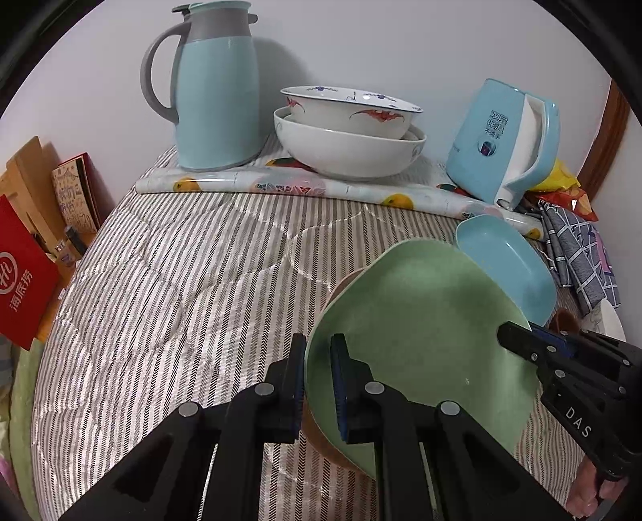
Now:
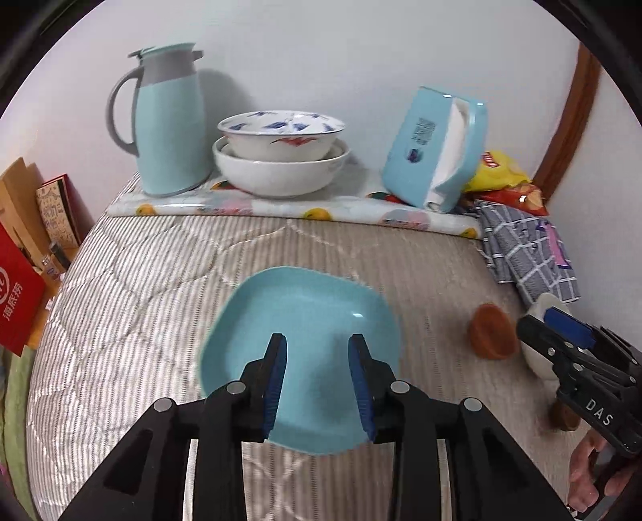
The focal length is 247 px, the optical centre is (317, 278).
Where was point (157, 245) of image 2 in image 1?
[203, 227]
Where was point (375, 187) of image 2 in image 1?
[442, 179]
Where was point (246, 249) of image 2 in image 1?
[322, 236]
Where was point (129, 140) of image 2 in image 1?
[168, 104]
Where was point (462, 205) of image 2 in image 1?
[523, 205]
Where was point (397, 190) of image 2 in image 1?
[465, 184]
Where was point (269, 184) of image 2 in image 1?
[348, 159]
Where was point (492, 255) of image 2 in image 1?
[555, 258]
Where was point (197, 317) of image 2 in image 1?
[267, 320]
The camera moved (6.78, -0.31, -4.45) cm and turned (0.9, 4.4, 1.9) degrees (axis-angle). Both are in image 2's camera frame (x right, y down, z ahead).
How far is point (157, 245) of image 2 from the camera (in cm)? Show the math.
In image 1: (203, 227)
Lens distortion: too large to triangulate
Estimated depth ≈ 26.4 cm
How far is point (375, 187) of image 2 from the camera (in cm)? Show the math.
In image 1: (442, 179)
Lens distortion: too large to triangulate
Estimated depth ≈ 40.2 cm
